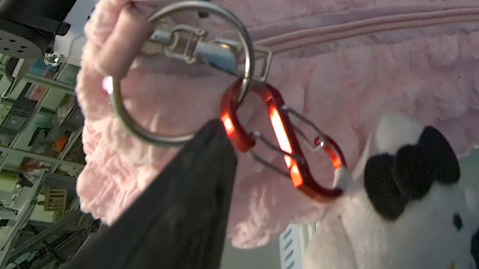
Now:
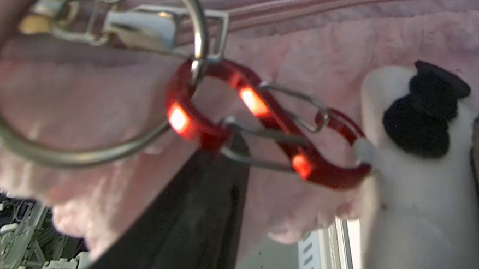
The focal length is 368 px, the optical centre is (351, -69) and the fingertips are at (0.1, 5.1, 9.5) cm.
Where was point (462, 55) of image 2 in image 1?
[441, 70]
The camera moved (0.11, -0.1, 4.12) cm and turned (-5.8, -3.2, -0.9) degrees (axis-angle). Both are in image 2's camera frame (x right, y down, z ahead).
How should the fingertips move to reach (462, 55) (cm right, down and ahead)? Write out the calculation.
Match in image 1: (441, 70)
Lens distortion: small, but non-square pixels can throw off triangulation
Depth by eye ≈ 15.3 cm
Right of the camera ≈ 4.6 cm
Down from the camera ≈ 4.8 cm
From the fingertips = (right, down, depth) - fingertips = (4.6, 4.8, 15.3) - (0.1, 5.1, 9.5) = (4.5, -0.3, 5.8) cm
Would the fingertips close on that exact spot? no
